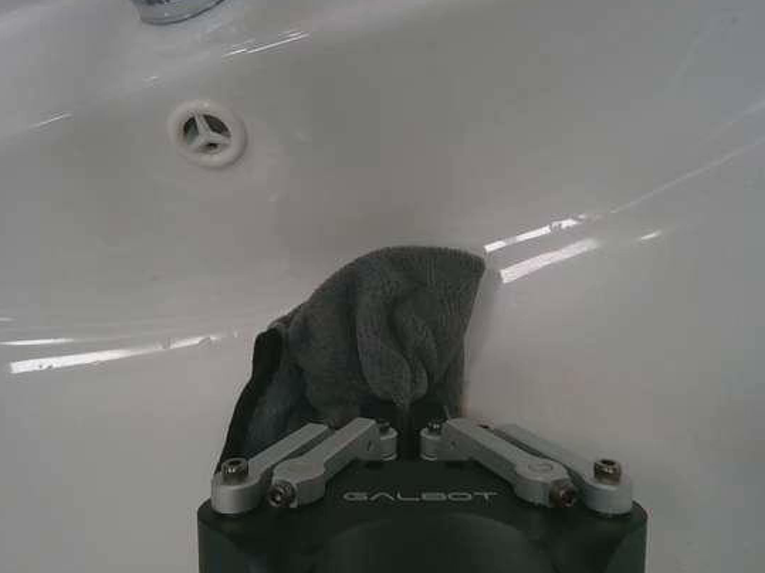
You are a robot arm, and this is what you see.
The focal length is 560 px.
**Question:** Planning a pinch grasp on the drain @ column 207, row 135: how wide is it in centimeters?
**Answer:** 2.7 cm

